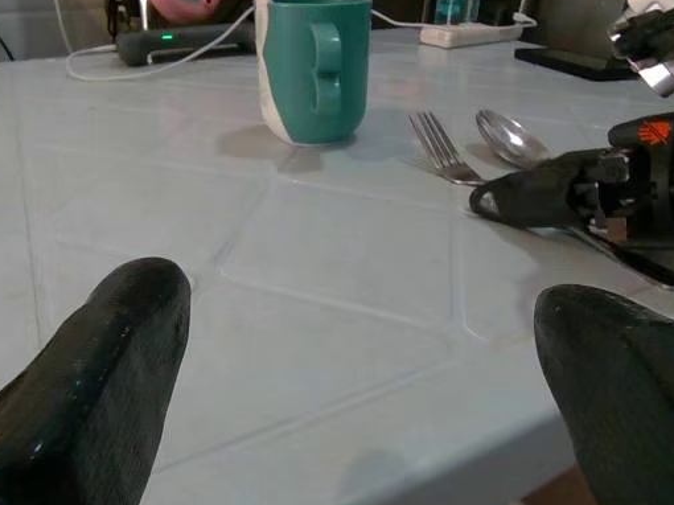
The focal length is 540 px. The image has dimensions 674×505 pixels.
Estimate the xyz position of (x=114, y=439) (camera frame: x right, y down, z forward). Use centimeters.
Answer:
(-2.8, 2.3, 6.6)

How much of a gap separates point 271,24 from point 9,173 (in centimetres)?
20.0

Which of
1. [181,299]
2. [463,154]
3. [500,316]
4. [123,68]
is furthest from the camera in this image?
[123,68]

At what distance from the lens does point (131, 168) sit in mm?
361

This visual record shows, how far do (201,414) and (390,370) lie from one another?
0.068 metres

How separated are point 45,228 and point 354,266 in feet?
0.553

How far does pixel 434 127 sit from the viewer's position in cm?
38.6

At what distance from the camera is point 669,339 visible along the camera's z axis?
2.88 inches

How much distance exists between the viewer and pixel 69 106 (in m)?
0.498

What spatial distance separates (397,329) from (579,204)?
10.9cm

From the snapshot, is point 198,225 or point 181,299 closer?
point 181,299

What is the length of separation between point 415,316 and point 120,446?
0.551 ft

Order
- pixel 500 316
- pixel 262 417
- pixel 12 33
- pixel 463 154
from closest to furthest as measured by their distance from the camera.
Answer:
pixel 262 417, pixel 500 316, pixel 463 154, pixel 12 33

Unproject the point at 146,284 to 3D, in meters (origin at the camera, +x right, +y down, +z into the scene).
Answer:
(-0.031, 0.005, 0.086)

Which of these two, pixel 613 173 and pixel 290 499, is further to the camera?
pixel 613 173

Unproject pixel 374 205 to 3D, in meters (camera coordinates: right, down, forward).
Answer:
(0.022, -0.027, 0.315)

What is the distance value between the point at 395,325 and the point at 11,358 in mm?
147

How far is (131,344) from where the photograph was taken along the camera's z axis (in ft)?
0.232

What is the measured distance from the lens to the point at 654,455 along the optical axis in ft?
0.220

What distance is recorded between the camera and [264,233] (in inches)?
11.13

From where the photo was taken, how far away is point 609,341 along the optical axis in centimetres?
7.9

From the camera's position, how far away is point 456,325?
220mm
